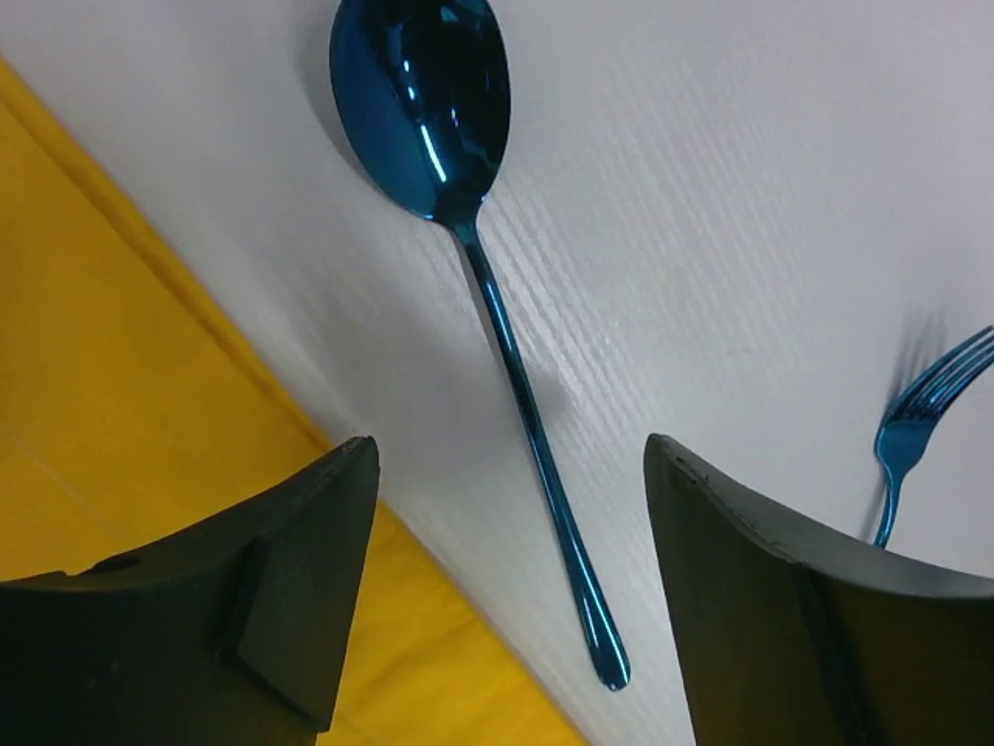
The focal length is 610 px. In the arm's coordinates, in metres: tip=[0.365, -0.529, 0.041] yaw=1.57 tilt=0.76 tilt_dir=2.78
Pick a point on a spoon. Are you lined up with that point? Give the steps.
Spoon: at (420, 66)
Where the gripper would land if lowered vertically: (488, 433)
Error right in the image ≈ -0.021 m
Error up in the image ≈ 0.084 m
Image right, in the arm's axes = (cos(yaw), sin(yaw)) = (cos(1.57), sin(1.57)) = (0.001, 1.000)
Image up, in the arm's axes = (-sin(yaw), cos(yaw)) = (-1.000, 0.001)
Move = error right × image right + error up × image up = -0.021 × (0.001, 1.000) + 0.084 × (-1.000, 0.001) = (-0.084, -0.021) m
Goal = tip + move = (0.365, -0.529) + (-0.084, -0.021) = (0.281, -0.550) m
Distance to move = √((-0.084)² + (-0.021)²) = 0.087 m
Lined up (within 0.02 m)? 0.087 ≥ 0.02, so no
